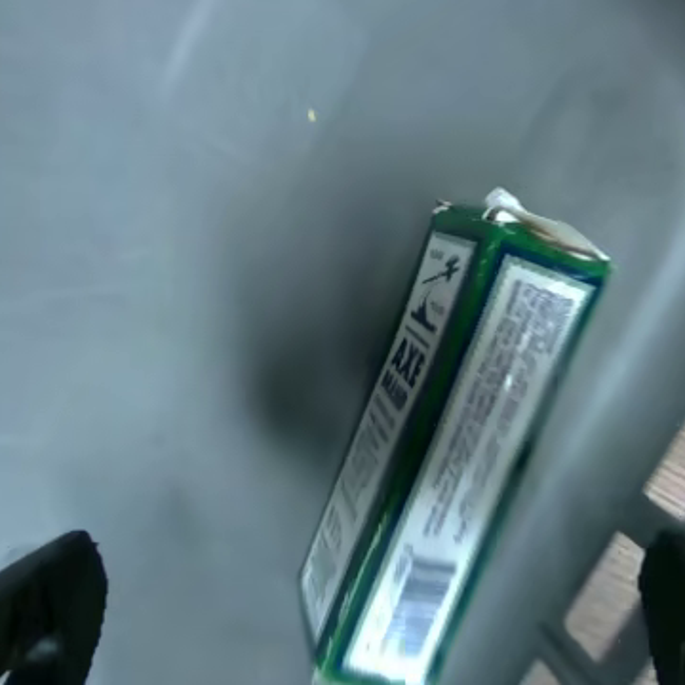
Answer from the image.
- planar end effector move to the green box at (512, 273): 2.3 centimeters right, then 3.8 centimeters up
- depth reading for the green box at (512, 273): 10.1 centimeters
